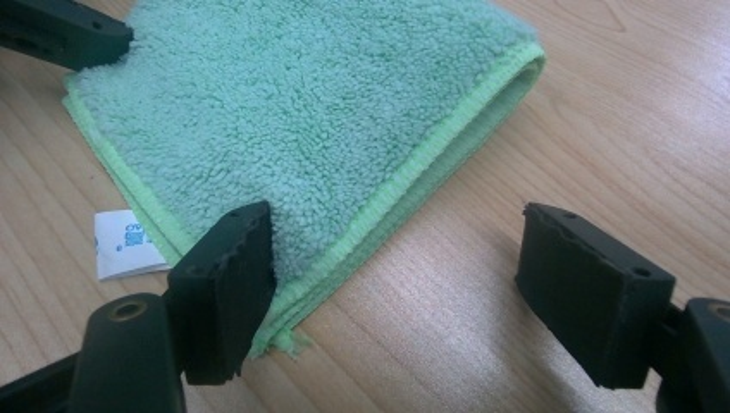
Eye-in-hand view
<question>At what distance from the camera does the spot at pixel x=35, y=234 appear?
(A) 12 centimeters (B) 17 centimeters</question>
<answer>A</answer>
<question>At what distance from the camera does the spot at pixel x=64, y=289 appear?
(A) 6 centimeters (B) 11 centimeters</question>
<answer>B</answer>
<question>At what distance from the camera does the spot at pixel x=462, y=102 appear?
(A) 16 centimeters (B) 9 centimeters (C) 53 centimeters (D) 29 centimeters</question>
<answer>B</answer>
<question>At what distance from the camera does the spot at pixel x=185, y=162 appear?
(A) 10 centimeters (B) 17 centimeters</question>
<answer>A</answer>
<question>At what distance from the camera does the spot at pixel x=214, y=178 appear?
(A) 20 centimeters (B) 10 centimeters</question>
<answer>B</answer>
